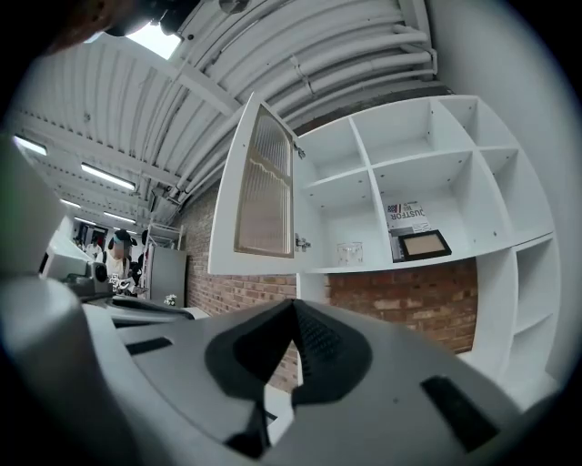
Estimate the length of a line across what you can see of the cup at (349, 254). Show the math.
Physical size ~ 11.8 cm
Opposite edges: (336, 254), (362, 254)
Size in pixels = 362 - 336 = 26 px
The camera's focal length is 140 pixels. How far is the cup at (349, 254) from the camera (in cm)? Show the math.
Depth = focal length * physical size / size in pixels = 140 * 11.8 / 26 = 63.5 cm
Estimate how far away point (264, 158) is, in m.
0.39
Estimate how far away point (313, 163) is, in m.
0.76
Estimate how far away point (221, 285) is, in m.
1.25
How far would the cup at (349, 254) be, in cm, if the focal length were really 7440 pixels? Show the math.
Depth = focal length * physical size / size in pixels = 7440 * 11.8 / 26 = 3376.6 cm
